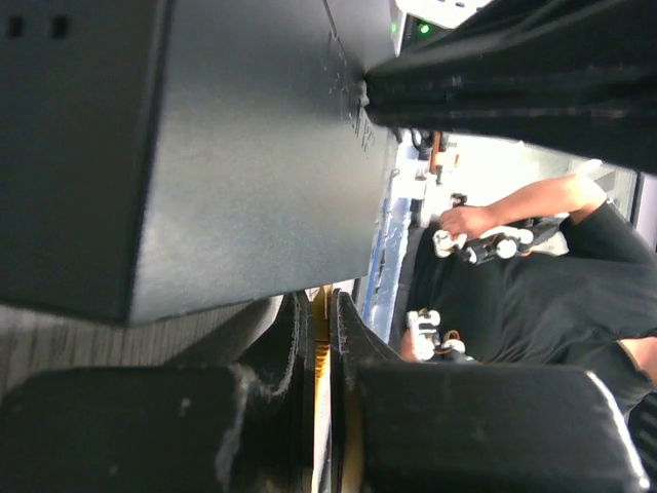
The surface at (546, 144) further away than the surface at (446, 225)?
no
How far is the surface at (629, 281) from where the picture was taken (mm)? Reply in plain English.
Looks like 913 millimeters.
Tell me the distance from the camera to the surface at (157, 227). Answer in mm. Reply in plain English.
41 millimeters.
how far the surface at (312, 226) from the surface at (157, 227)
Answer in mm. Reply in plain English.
Roughly 54 millimeters.
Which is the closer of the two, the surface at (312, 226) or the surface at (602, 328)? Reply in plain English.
The surface at (312, 226).
